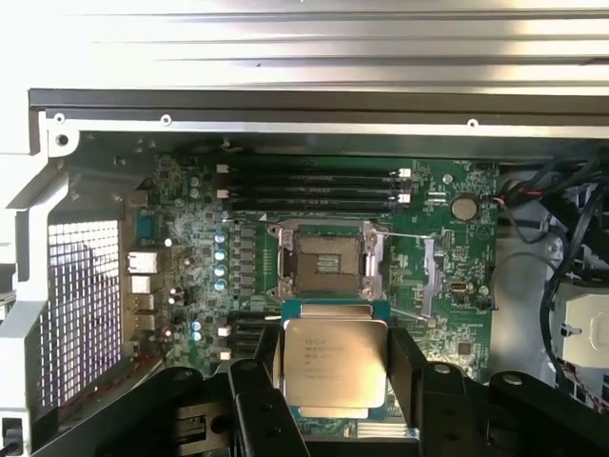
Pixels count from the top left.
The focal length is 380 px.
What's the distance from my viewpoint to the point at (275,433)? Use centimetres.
About 7.4 centimetres.
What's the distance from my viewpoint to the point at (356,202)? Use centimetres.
About 32.0 centimetres.
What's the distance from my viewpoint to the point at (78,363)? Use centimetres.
About 23.5 centimetres.
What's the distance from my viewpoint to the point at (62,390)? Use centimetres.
About 21.7 centimetres.
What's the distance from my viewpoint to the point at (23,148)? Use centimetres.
About 17.4 centimetres.
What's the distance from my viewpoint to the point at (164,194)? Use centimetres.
About 32.7 centimetres.
